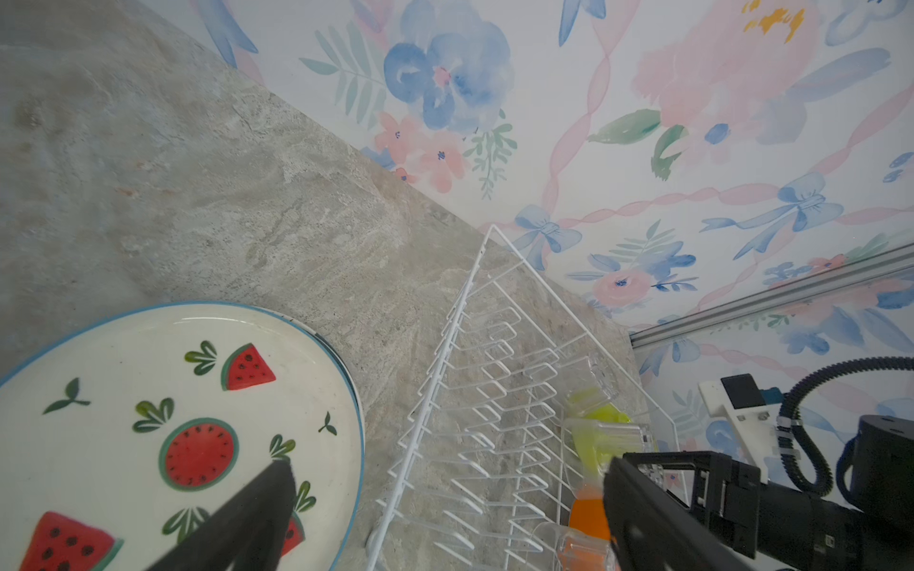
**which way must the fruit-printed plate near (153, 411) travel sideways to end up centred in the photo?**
right

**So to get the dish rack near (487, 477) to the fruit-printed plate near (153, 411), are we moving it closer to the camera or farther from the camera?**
closer

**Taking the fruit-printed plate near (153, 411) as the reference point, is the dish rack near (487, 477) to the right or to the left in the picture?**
right

